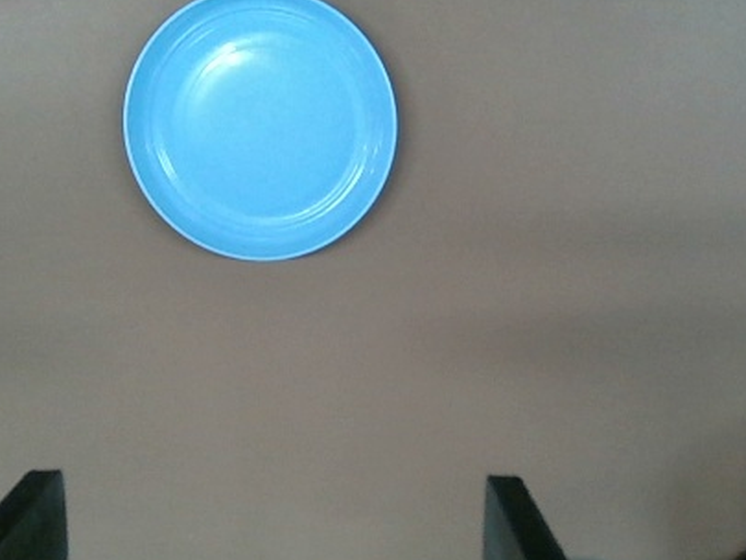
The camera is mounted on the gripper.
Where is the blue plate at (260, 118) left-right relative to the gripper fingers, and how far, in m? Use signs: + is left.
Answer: +0.036
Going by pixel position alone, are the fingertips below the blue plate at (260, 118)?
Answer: yes
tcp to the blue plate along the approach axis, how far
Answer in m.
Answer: 0.383
